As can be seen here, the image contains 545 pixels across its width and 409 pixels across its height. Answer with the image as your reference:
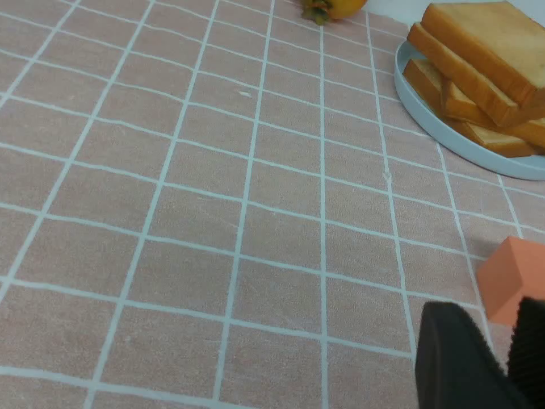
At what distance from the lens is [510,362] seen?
0.11m

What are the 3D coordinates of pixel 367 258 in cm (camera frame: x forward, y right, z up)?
(29.7, 5.5, -3.2)

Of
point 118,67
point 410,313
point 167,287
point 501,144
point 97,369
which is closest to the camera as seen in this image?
point 97,369

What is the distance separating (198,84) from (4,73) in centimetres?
12.0

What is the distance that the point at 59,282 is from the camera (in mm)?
235

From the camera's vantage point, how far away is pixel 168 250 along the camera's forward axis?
263mm

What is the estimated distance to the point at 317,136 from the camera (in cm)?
36.5

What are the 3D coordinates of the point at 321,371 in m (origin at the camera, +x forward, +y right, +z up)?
(0.239, 0.023, -0.078)

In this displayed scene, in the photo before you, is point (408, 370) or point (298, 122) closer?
point (408, 370)

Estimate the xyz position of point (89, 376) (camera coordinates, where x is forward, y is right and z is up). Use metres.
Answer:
(0.210, -0.074, -0.070)

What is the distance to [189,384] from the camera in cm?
21.8

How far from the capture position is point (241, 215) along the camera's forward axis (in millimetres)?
293

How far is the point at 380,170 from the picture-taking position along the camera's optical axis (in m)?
0.36

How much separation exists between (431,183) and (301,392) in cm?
19.7

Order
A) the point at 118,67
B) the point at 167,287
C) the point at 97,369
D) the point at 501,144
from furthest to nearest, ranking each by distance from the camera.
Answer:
1. the point at 501,144
2. the point at 118,67
3. the point at 167,287
4. the point at 97,369

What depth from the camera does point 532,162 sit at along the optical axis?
1.353ft

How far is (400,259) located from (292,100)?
153 millimetres

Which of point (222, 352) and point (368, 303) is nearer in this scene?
point (222, 352)

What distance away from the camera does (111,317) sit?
0.755ft

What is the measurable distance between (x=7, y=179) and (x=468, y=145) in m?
0.31

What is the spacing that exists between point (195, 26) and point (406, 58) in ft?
0.62

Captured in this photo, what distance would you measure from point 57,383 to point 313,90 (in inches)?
11.09

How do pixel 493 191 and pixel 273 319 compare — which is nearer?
pixel 273 319
